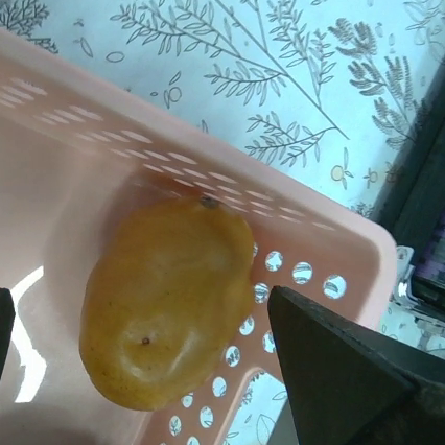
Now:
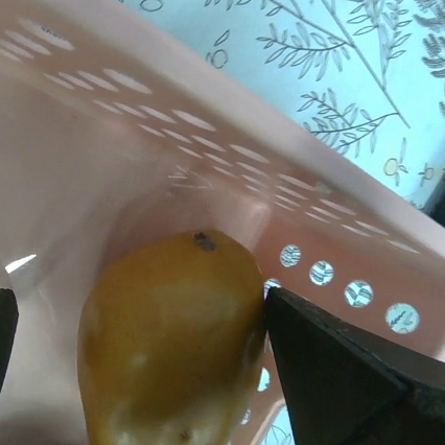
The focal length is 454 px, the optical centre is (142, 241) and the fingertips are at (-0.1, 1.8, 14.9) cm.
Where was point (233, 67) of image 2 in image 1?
[187, 99]
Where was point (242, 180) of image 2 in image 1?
[197, 187]
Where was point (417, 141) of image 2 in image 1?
[357, 149]
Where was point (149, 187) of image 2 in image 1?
[128, 199]
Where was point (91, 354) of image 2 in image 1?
[92, 317]
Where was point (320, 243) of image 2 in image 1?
[269, 236]
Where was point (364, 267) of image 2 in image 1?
[303, 251]
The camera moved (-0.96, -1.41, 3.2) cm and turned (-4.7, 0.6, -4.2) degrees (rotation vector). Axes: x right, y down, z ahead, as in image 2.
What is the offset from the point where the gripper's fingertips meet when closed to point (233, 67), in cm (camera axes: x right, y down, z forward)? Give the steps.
In image 1: (187, 99)
Lens distortion: small
With the camera's turn undone = (187, 99) rotated by (4.7, -0.6, 4.2) degrees = (195, 61)
Shift in x = 195 - 233 = -38 px
Pixels from centre = 195 - 142 = 53 px
Depth = (focal length * move right - pixels from centre * move ahead) / shift = (454 * (-0.96) - 53 * 3.2) / (-38) = (-435.84 - 169.6) / (-38) = -605.44 / (-38) = 15.9 cm
Right of the camera = (x - centre x) * depth / focal length = (233 - 142) * 15.9 / 454 = 3.2 cm
Down from the camera = (y - centre y) * depth / focal length = (67 - 241) * 15.9 / 454 = -6.1 cm
From the fingertips = (right, down, depth) - fingertips = (3.2, -6.1, 15.9) - (-0.1, 1.8, 14.9) = (3.3, -7.9, 1.0) cm
Between the fingers? no
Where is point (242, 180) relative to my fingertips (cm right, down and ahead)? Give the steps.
In image 1: (197, 187)
Lens distortion: small
With the camera's turn undone = (197, 187) rotated by (4.7, -0.6, 4.2) degrees = (198, 153)
Shift in x = 198 - 242 = -44 px
Pixels from centre = 198 - 142 = 56 px
Depth = (focal length * move right - pixels from centre * move ahead) / shift = (454 * (-0.96) - 56 * 3.2) / (-44) = (-435.84 - 179.2) / (-44) = -615.04 / (-44) = 14.0 cm
Right of the camera = (x - centre x) * depth / focal length = (242 - 142) * 14.0 / 454 = 3.1 cm
Down from the camera = (y - centre y) * depth / focal length = (180 - 241) * 14.0 / 454 = -1.9 cm
From the fingertips = (right, down, depth) - fingertips = (3.1, -1.9, 14.0) - (-0.1, 1.8, 14.9) = (3.2, -3.7, -0.9) cm
Between the fingers? no
